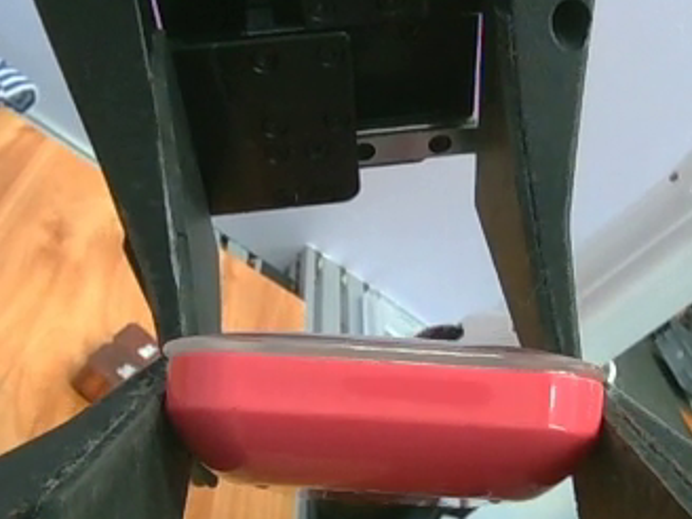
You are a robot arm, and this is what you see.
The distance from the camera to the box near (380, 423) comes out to 112 mm.
